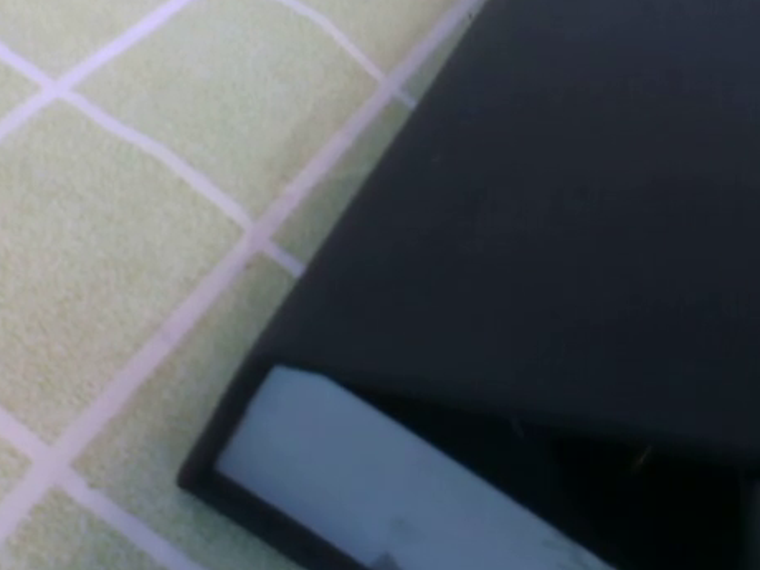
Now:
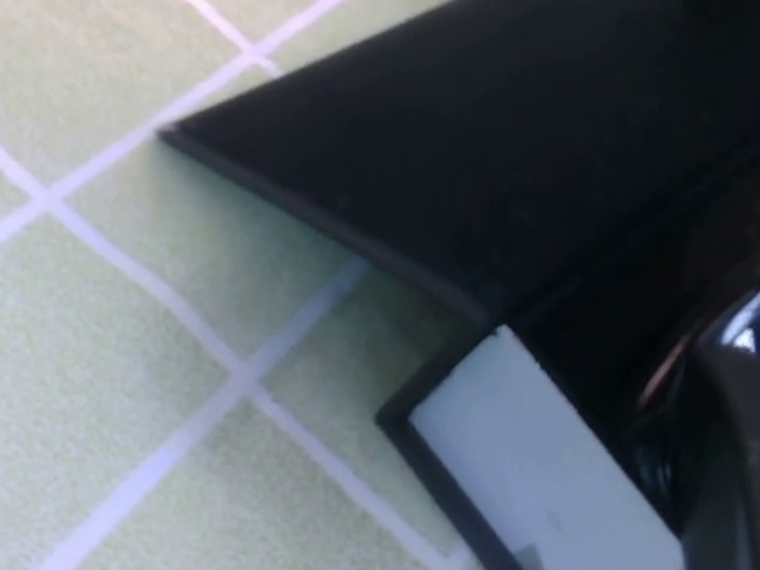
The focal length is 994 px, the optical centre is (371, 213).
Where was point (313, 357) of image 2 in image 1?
[135, 429]
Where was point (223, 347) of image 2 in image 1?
[24, 431]
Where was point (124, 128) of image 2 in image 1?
out of view
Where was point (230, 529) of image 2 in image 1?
out of view
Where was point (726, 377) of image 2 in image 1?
on the gripper
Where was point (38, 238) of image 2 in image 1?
out of view
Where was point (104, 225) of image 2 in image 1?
out of view
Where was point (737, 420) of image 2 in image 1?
on the gripper
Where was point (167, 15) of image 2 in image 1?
out of view
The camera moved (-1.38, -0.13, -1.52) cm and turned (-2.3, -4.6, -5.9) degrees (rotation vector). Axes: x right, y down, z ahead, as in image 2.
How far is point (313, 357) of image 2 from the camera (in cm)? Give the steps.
Same point in image 1: (135, 429)
Lens distortion: small
Without the rotation = (135, 429) rotated by (2.3, 4.6, 5.9) degrees = (201, 364)
Disparity in x = 201 − 313 = -112 px
Pixels from centre = 201 − 371 = -170 px
Depth = (focal length × move right − pixels from centre × move ahead) / disparity = (994 × (-1.38) − (-170) × (-1.52)) / (-112) = (-1371.72 − 258.4) / (-112) = -1630.12 / (-112) = 14.6 cm
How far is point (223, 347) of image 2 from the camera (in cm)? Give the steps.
Same point in image 1: (24, 431)
Lens distortion: small
Without the rotation = (24, 431) rotated by (2.3, 4.6, 5.9) degrees = (96, 353)
Disparity in x = 96 − 223 = -127 px
Pixels from centre = 96 − 371 = -275 px
Depth = (focal length × move right − pixels from centre × move ahead) / disparity = (994 × (-1.38) − (-275) × (-1.52)) / (-127) = (-1371.72 − 418) / (-127) = -1789.72 / (-127) = 14.1 cm
